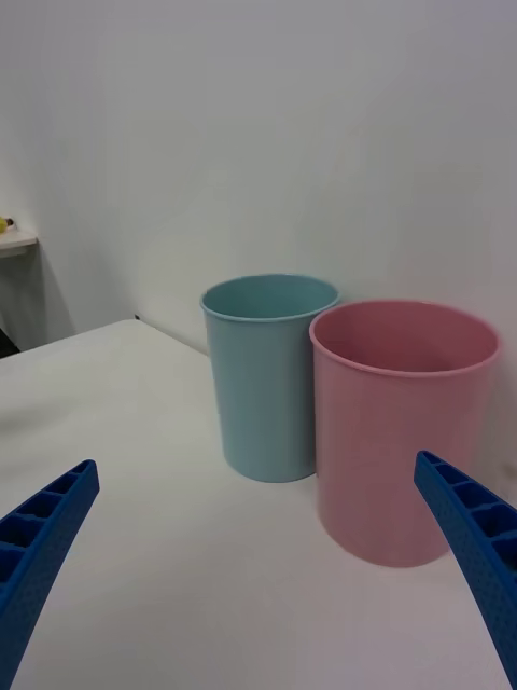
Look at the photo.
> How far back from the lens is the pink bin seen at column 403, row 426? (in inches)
13 inches.
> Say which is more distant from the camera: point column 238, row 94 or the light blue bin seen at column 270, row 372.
Point column 238, row 94.
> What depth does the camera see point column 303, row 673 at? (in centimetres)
34 centimetres.
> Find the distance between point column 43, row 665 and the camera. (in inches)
14 inches.
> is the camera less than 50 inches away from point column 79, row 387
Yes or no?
Yes.
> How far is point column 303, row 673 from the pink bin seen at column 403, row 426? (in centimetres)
21 centimetres.
